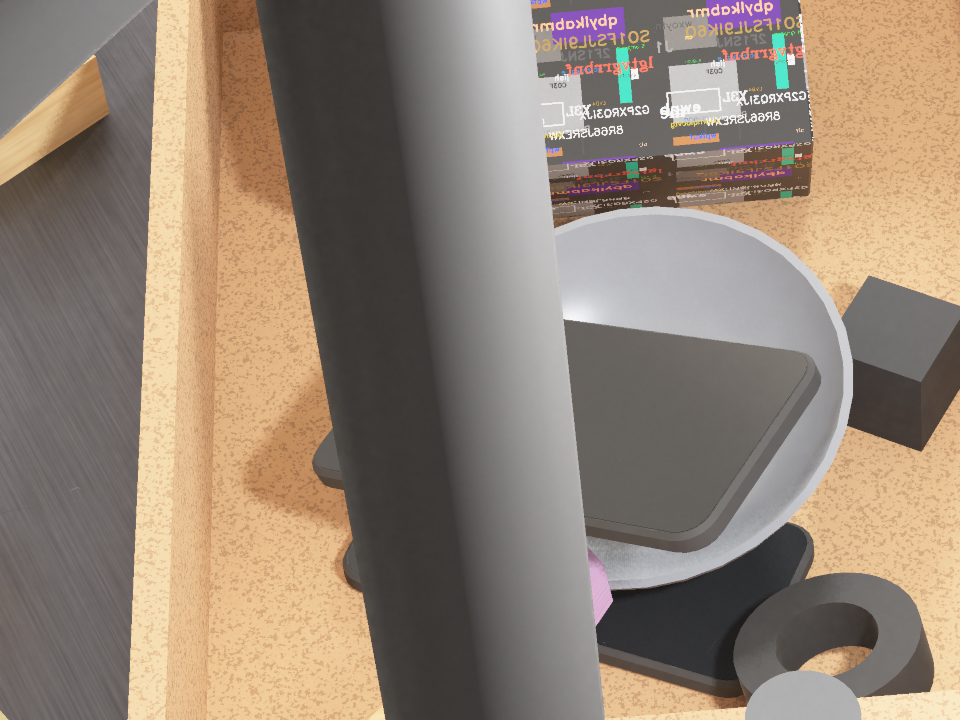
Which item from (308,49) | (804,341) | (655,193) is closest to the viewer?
(308,49)

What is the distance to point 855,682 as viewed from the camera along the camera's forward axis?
3.506 ft

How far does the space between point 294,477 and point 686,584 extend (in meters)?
0.142

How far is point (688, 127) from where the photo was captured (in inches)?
46.99

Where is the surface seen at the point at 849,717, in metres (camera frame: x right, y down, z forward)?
(0.095, 0.092, 0.924)

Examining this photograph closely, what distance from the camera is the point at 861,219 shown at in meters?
1.243

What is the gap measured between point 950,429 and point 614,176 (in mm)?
142

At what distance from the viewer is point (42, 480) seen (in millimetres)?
1205

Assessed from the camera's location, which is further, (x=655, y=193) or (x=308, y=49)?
(x=655, y=193)

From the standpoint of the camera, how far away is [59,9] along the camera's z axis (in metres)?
0.487

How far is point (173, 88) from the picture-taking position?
1215 millimetres

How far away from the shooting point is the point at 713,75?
47.13 inches

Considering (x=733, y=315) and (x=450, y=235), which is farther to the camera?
(x=733, y=315)

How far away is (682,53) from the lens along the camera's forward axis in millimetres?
1200

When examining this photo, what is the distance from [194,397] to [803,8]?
0.965 feet

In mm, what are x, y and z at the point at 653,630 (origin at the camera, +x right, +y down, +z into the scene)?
(54, 85, 1125)

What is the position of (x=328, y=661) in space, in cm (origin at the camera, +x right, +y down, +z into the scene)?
(-4.8, 9.6, 113.9)

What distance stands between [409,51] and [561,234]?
25.18 inches

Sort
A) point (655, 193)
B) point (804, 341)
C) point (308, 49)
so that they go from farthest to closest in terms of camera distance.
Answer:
point (655, 193) → point (804, 341) → point (308, 49)

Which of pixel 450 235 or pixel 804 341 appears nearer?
pixel 450 235

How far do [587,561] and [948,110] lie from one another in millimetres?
643

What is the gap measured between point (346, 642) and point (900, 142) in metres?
0.281

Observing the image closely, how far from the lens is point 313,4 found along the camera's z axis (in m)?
0.533
